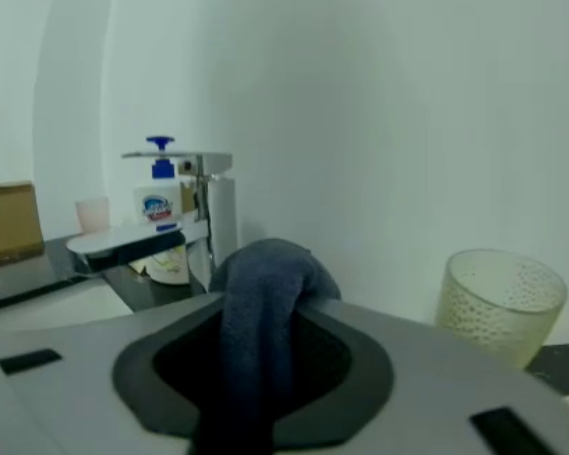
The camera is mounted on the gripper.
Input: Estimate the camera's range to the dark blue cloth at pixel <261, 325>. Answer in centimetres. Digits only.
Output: 8.5
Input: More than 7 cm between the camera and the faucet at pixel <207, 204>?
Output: yes
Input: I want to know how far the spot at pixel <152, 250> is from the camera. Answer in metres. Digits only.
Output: 0.145
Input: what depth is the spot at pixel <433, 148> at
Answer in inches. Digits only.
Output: 6.4
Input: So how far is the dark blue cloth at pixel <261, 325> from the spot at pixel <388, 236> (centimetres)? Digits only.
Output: 16.4
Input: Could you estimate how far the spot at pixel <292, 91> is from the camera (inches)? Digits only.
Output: 7.8
